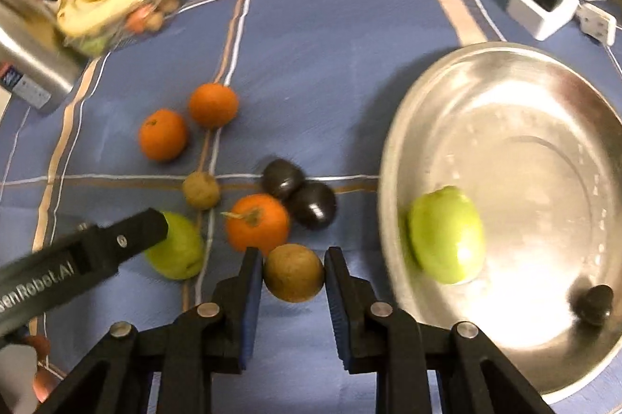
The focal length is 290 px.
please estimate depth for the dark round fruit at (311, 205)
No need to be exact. It's 16 centimetres away.
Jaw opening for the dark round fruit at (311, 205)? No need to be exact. Around 3 centimetres across.
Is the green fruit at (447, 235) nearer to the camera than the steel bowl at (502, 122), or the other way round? The green fruit is in front.
